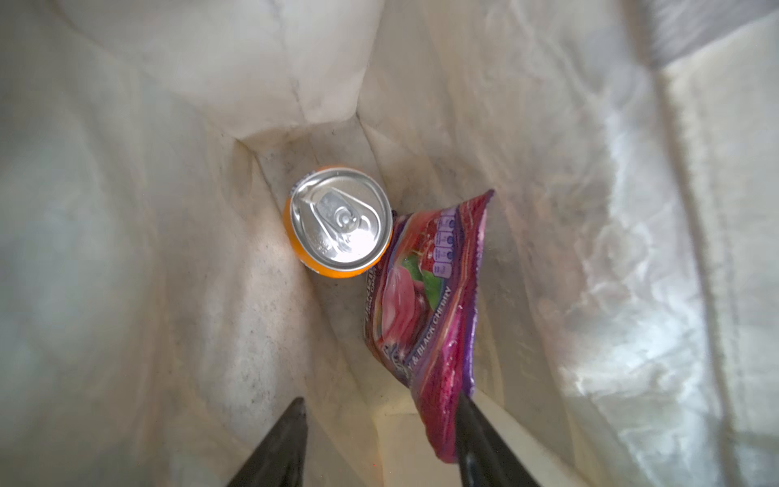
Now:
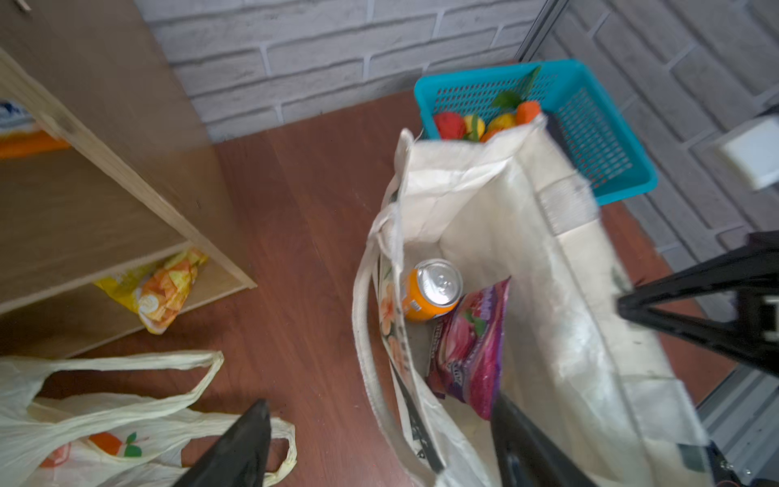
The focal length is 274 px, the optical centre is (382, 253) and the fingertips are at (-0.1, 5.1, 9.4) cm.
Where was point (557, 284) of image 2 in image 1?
[620, 234]
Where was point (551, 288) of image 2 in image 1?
[595, 237]
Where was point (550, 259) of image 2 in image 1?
[613, 162]
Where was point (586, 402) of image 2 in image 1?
[628, 447]
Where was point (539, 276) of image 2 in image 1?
[560, 199]
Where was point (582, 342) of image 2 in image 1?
[648, 354]
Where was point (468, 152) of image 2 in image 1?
out of view
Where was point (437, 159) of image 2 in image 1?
out of view
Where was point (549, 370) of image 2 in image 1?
[555, 373]
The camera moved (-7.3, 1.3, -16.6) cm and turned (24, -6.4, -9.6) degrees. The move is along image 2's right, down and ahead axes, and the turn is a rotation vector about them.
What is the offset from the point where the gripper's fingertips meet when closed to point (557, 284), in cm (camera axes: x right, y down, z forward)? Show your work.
In image 1: (620, 234)
Lens distortion: small
With the camera's turn undone = (620, 234) rotated by (-24, 6.4, 9.6) degrees = (698, 412)
Shift in x = 698 - 557 = 141 px
Pixels from centre = 698 - 382 = 316 px
Depth = (focal length · move right - pixels from centre · move ahead) / shift = (274 · (-7.3) - 316 · (-16.6)) / 141 = (-2000.2 - (-5245.6)) / 141 = 3245.4 / 141 = 23.0 cm
Right of the camera ≈ 14.7 cm
Down from the camera ≈ 2.4 cm
Offset = (right, down, depth) - fingertips = (14.7, 2.4, 23.0) - (-0.1, 5.1, 9.4) = (14.8, -2.7, 13.6) cm
Between the fingers? no
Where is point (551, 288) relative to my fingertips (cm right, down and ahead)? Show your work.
In image 1: (595, 237)
Lens distortion: small
With the camera's turn undone = (595, 237) rotated by (-24, 6.4, 9.6) degrees = (665, 409)
Shift in y = 409 - 288 = 121 px
Pixels from centre = 409 - 253 = 156 px
Depth = (focal length · move down - pixels from centre · move ahead) / shift = (274 · 1.3 - 156 · (-16.6)) / 121 = (356.2 - (-2589.6)) / 121 = 2945.8 / 121 = 24.3 cm
Right of the camera ≈ 15.0 cm
Down from the camera ≈ 2.9 cm
Offset = (right, down, depth) - fingertips = (15.0, 2.9, 24.3) - (-0.1, 5.1, 9.4) = (15.1, -2.2, 14.9) cm
Between the fingers? no
